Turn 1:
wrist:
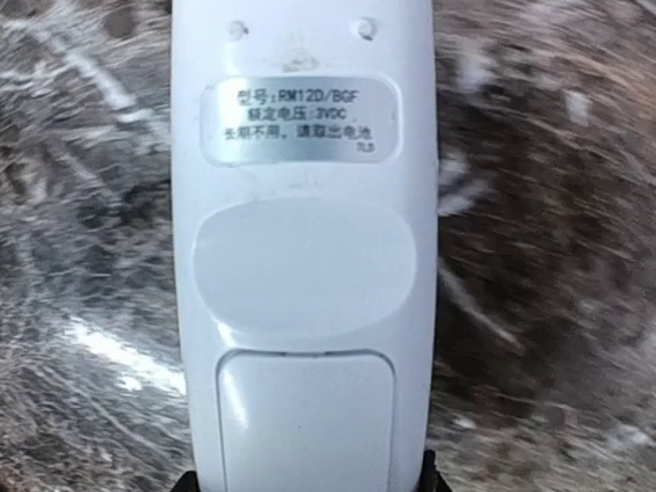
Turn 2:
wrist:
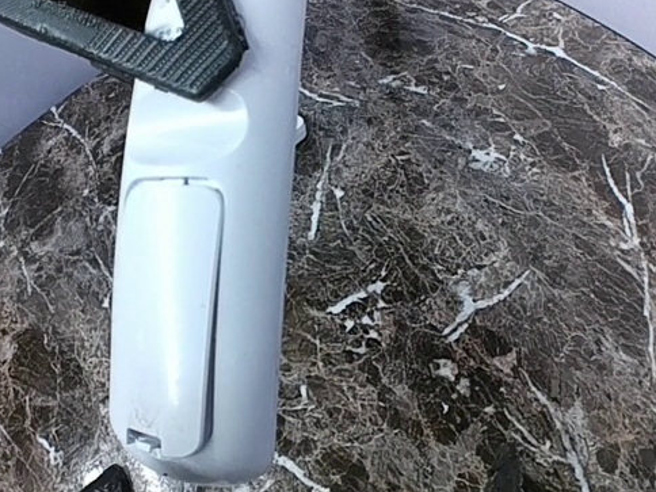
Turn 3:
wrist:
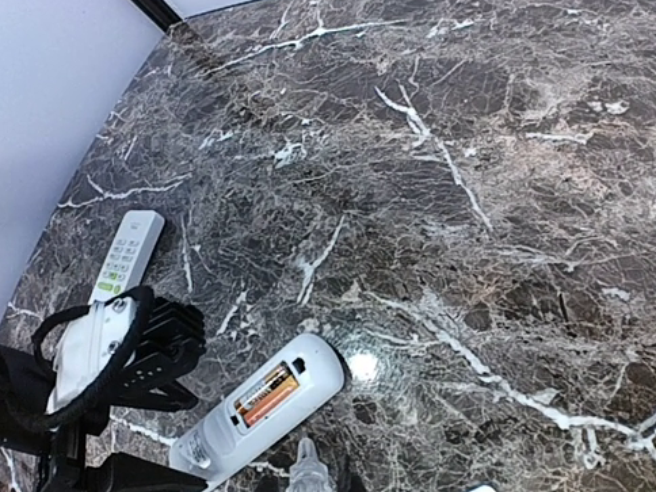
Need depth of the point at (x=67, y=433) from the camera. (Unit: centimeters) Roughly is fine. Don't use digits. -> nineteen centimetres
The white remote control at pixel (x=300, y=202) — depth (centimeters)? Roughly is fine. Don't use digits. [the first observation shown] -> six centimetres
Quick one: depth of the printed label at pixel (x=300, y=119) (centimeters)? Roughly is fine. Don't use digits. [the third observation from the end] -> six centimetres
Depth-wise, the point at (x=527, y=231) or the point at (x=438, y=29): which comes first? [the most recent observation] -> the point at (x=527, y=231)
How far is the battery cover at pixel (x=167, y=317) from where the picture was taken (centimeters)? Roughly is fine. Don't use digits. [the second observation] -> nine centimetres
